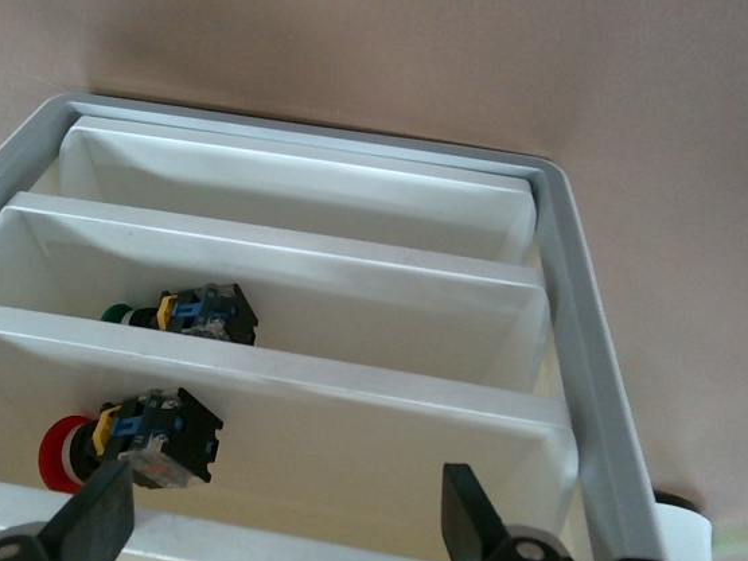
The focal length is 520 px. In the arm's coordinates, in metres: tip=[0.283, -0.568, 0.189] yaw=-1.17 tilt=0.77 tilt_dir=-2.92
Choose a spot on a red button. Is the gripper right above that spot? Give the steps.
Red button: pixel (137, 439)
Going straight down, the gripper lands at: (311, 385)
Error right in the picture ≈ -0.071 m
Error up in the picture ≈ -0.035 m
Picture right, in the arm's axes = (cos(yaw), sin(yaw)) = (cos(-1.17), sin(-1.17)) = (0.390, -0.921)
Picture up, in the arm's axes = (-sin(yaw), cos(yaw)) = (0.921, 0.390)
Move = error right · picture right + error up · picture up = -0.071 · (0.390, -0.921) + (-0.035) · (0.921, 0.390) = (-0.060, 0.052) m
Target = tip + move = (0.283, -0.568) + (-0.060, 0.052) = (0.223, -0.516) m
Distance to move = √((-0.060)² + 0.052²) = 0.079 m
Lined up (within 0.02 m)? 0.079 ≥ 0.02, so no
